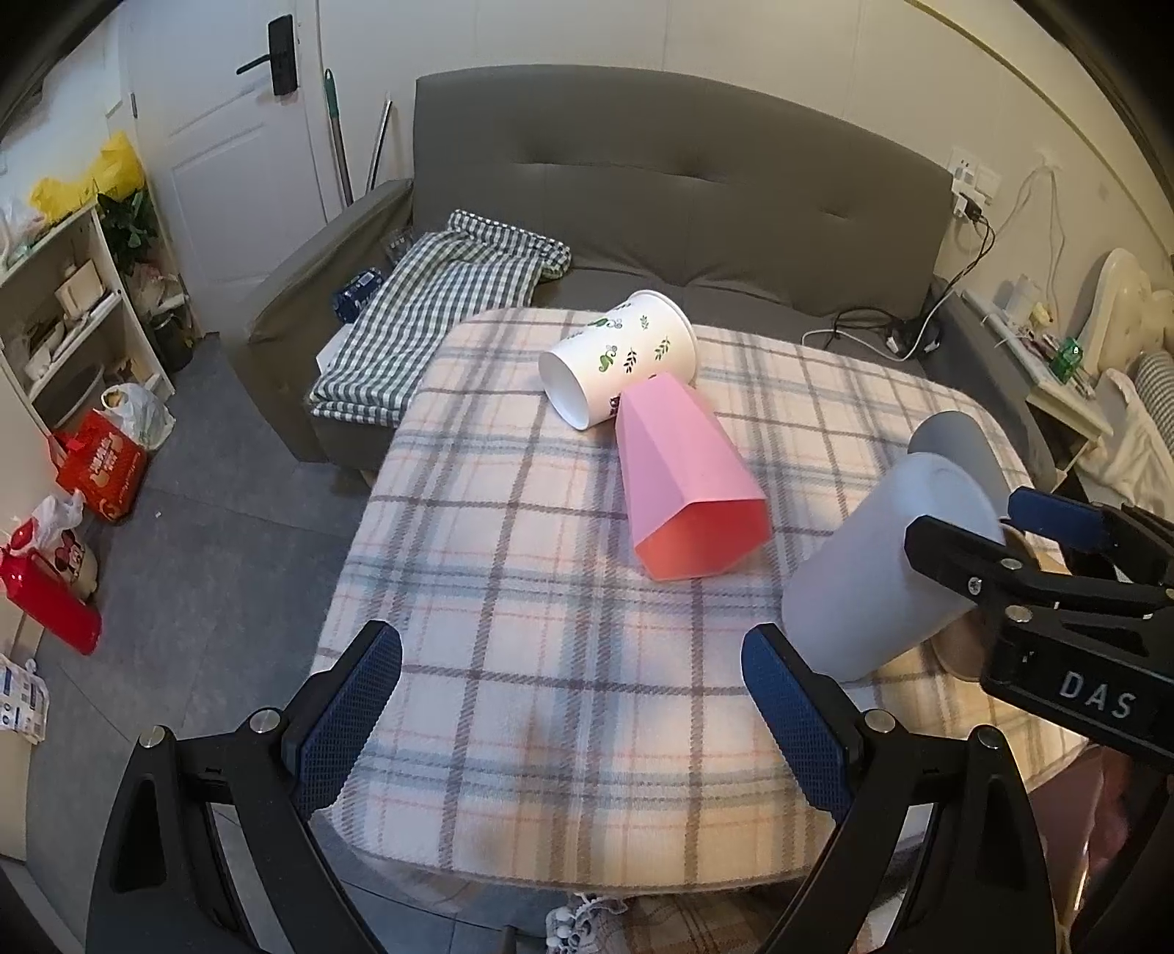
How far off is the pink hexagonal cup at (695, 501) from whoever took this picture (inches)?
It's roughly 6.8 in from the lens.

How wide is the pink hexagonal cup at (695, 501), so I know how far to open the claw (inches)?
Approximately 2.2 in.

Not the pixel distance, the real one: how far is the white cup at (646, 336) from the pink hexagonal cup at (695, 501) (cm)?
Around 12.1 cm, point to point.

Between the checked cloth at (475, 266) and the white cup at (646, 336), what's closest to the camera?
Should be the white cup.

